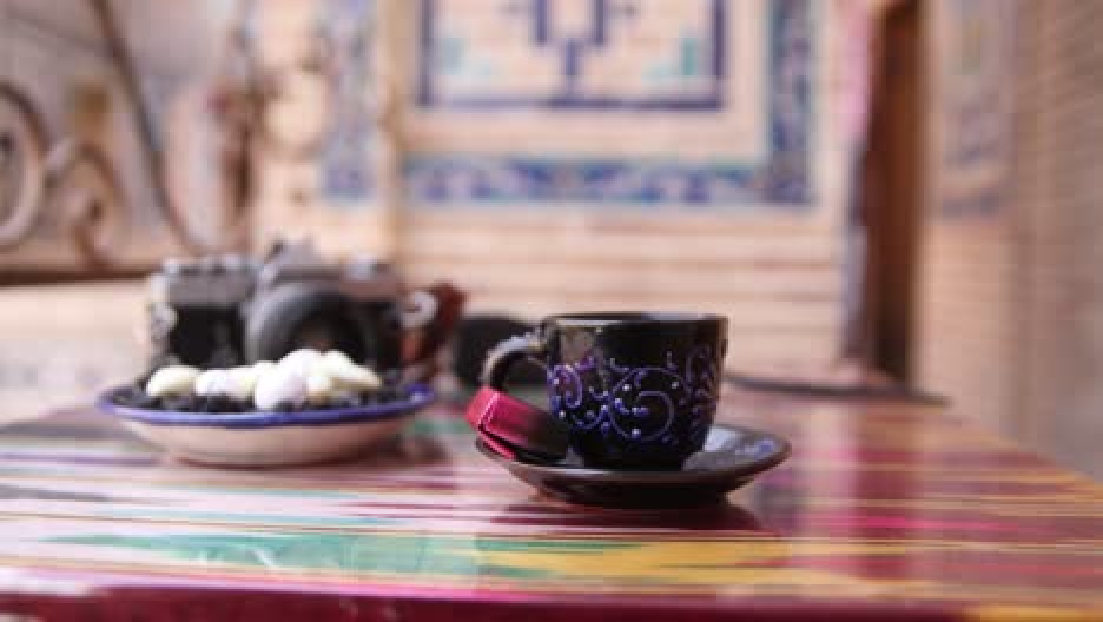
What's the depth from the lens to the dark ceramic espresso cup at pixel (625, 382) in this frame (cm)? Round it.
63 cm
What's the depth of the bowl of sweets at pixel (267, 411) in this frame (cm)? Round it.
70 cm
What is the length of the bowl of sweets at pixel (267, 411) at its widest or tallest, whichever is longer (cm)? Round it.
14 cm
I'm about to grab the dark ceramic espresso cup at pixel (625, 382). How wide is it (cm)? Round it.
6 cm
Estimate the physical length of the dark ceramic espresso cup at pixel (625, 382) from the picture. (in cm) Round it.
9 cm
